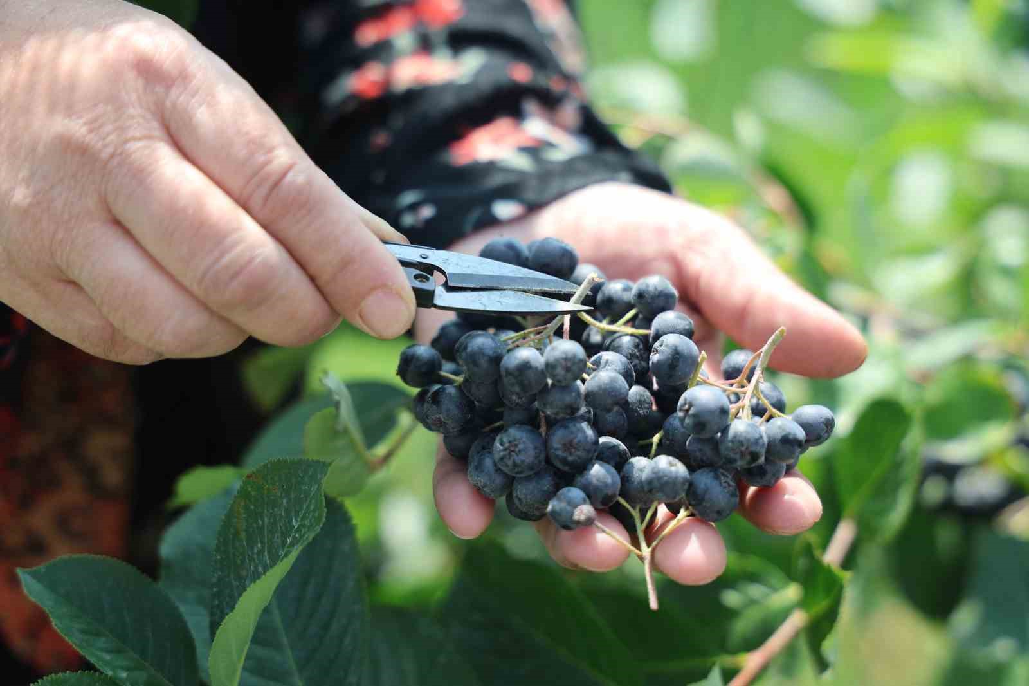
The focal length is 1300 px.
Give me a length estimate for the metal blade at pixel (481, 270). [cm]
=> 4.6
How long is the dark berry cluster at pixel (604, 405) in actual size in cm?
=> 10.0
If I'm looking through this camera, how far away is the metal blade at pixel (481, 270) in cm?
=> 31.0
